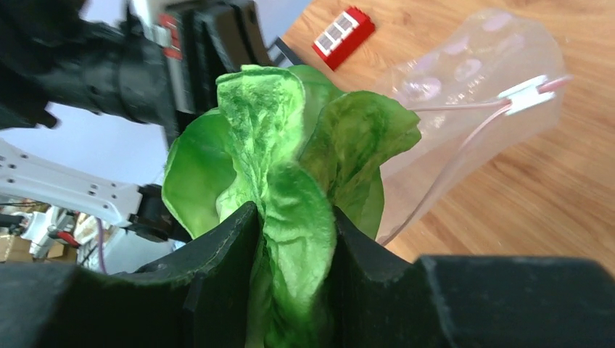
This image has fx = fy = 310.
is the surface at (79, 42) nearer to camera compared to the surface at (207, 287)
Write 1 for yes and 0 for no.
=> 0
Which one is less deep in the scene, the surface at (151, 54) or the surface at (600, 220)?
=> the surface at (151, 54)
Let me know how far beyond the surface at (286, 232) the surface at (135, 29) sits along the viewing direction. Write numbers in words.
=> eight centimetres
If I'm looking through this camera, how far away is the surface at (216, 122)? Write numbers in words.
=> sixteen centimetres
